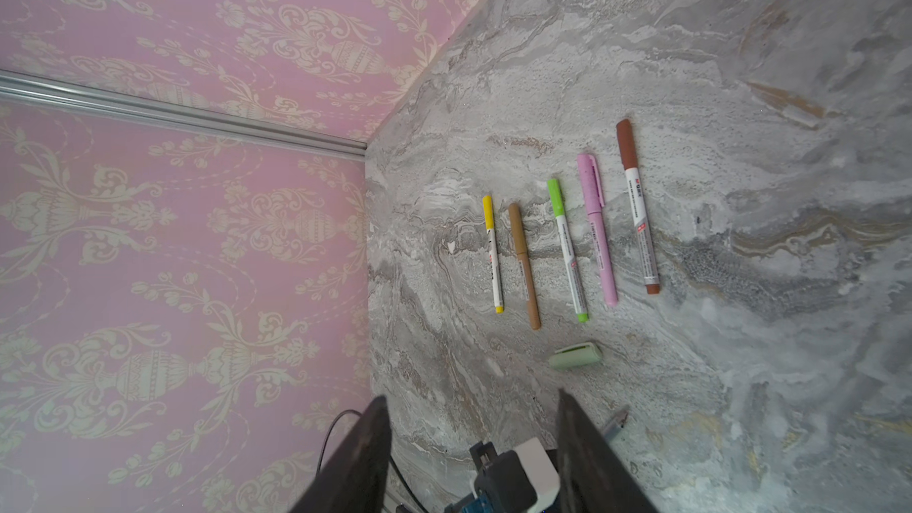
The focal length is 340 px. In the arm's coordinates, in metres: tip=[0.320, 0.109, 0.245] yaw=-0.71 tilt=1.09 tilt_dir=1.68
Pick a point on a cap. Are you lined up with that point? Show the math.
Cap: pixel (574, 355)
Going straight down, the gripper lands at: (749, 339)
Offset right in the picture ≈ -0.138 m
Offset up in the picture ≈ -0.029 m
Picture right, in the arm's axes = (cos(yaw), sin(yaw)) = (cos(-0.71), sin(-0.71)) = (0.758, -0.652)
Picture up, in the arm's axes = (-sin(yaw), cos(yaw)) = (0.652, 0.758)
Move = offset right × picture right + offset up × picture up = -0.138 × (0.758, -0.652) + (-0.029) × (0.652, 0.758) = (-0.124, 0.068) m
Goal = tip + move = (0.320, 0.109) + (-0.124, 0.068) = (0.196, 0.177) m
Distance to move = √((-0.124)² + 0.068²) = 0.141 m
Lined up (within 0.02 m)? 0.141 ≥ 0.02, so no
